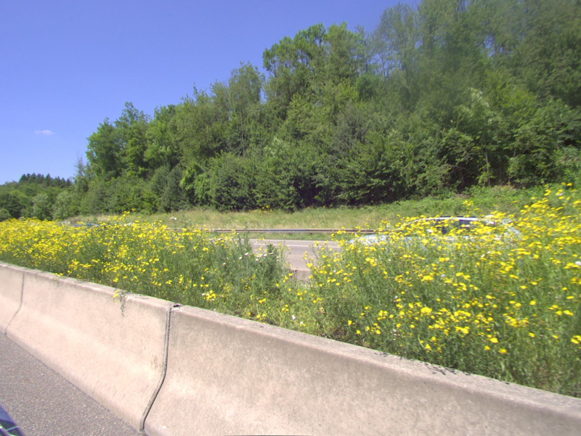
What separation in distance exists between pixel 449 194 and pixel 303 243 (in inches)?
507

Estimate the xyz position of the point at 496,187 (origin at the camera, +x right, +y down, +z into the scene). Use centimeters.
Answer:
(1371, -200, 2497)

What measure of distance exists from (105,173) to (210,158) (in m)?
30.7

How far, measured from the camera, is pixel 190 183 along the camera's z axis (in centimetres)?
4588

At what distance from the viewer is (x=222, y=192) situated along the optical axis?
136 ft

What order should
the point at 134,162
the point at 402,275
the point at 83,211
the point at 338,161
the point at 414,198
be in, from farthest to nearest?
1. the point at 83,211
2. the point at 134,162
3. the point at 338,161
4. the point at 414,198
5. the point at 402,275

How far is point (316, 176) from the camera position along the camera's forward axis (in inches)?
1343

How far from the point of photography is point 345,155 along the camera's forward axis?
32688mm

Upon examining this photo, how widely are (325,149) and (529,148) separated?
15.9 metres

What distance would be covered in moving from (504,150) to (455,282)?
2605 centimetres

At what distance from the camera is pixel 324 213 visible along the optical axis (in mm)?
31421

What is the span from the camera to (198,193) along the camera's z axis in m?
45.3

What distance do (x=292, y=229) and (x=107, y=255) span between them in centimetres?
2489

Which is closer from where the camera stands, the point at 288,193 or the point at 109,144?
the point at 288,193

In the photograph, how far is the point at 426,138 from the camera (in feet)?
104

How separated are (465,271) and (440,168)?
847 inches

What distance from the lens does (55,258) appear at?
4233mm

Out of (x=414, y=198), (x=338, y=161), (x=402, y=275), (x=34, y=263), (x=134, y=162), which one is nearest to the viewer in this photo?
(x=34, y=263)

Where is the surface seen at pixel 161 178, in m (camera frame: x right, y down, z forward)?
(-18.93, -5.59, 51.85)

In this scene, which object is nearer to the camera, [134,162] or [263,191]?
[263,191]

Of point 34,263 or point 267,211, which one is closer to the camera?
point 34,263

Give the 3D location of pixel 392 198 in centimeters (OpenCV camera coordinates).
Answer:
(824, -157, 3002)

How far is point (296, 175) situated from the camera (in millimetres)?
34373
